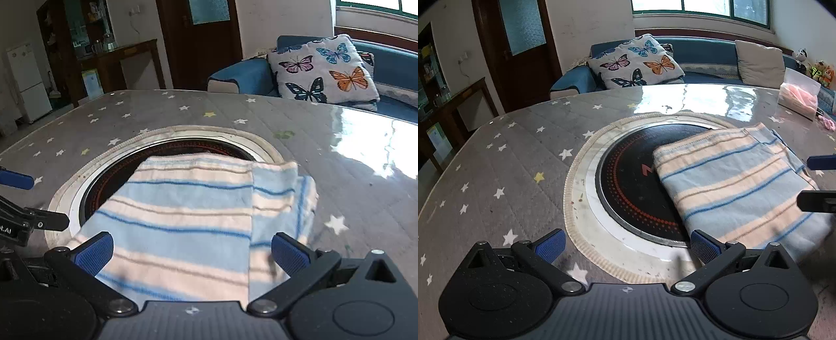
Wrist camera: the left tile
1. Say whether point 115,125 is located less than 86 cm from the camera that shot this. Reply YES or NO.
YES
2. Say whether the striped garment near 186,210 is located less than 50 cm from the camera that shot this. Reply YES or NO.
YES
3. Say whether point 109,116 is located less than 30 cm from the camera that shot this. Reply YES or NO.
NO
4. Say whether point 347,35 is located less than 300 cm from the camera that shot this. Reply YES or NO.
YES
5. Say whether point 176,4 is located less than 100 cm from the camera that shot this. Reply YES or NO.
NO
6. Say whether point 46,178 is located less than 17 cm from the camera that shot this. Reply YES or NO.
NO
